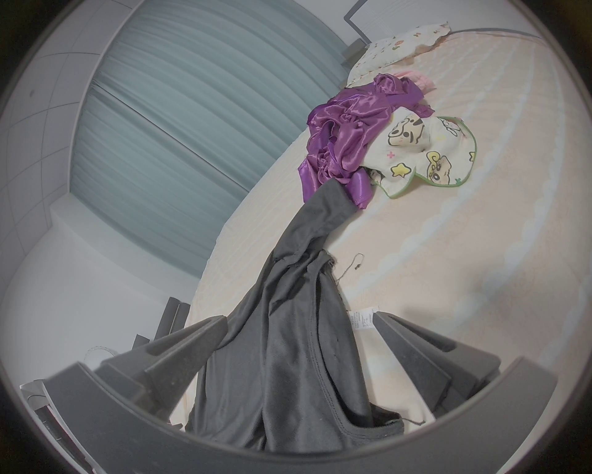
**Question:** Estimate the distance between the camera and the point at (236, 118). (Unit: meters)
**Answer:** 1.149

**Question:** Is the point at (389, 291) nearer the camera than the point at (307, 243) is? (yes/no)
**Answer:** yes

**Question:** How far apart are the point at (188, 202) and the point at (307, 243) in real space, point to point, in meters?
**Answer:** 1.830

**Question:** Report the depth value at the point at (182, 142). (Unit: meters)
**Answer:** 1.172

**Question:** Distance between the point at (248, 171) and the point at (379, 299) please
(Unit: meters)
**Answer:** 1.582

**Question:** How far is the point at (188, 202) from me, looking through this camera, in meters?
**Answer:** 1.542

**Question:** Say the depth of the point at (248, 171). (Unit: meters)
**Answer:** 1.451

**Question:** Depth of the point at (379, 299) from the viewer, in meters?
**Answer:** 0.131

